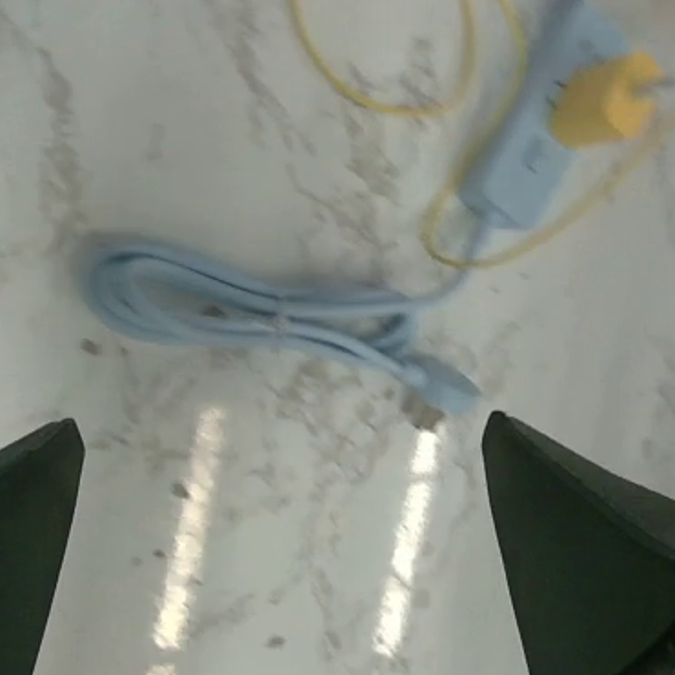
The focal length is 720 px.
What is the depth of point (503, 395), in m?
0.434
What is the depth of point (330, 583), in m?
0.400
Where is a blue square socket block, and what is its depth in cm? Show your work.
Position in the image: (513, 182)
Edge pixels: (491, 222), (601, 12)
Span in pixels = sqrt((601 - 491)**2 + (222 - 12)**2) = 237 px
Physical span ~ 13.6 cm
Depth = focal length * physical span / span in pixels = 720 * 13.6 / 237 = 41.3 cm
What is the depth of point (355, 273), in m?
0.390
